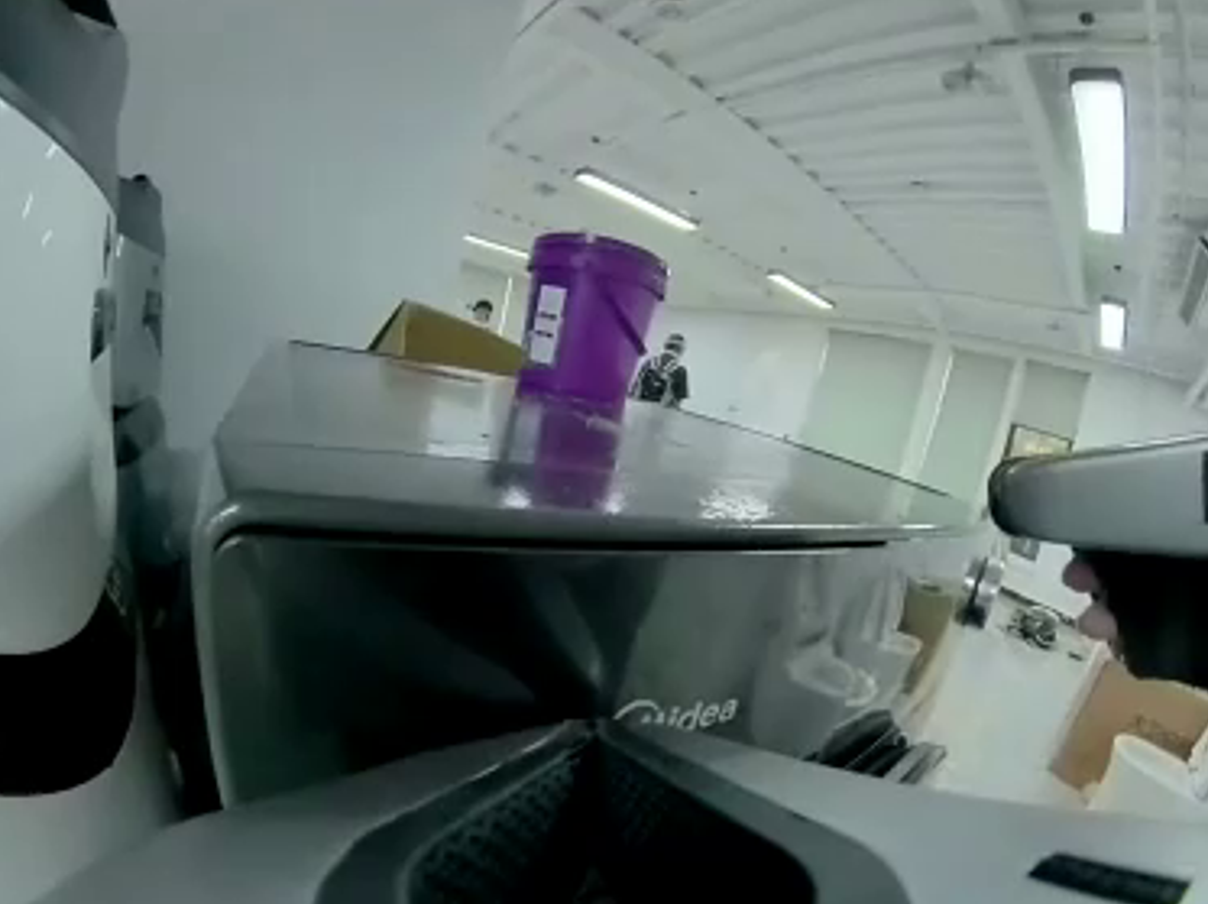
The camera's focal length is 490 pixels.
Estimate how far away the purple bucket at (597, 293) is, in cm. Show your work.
True size ≈ 12.9 cm
Edges: (529, 309), (645, 327)
Size in pixels = √((645 − 529)² + (327 − 309)²) = 117 px
Distance = focal length × true size ÷ size in pixels = 490 × 12.9 ÷ 117 = 54.0 cm
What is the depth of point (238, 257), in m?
1.039
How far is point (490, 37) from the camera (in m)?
1.214
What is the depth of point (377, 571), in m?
0.080
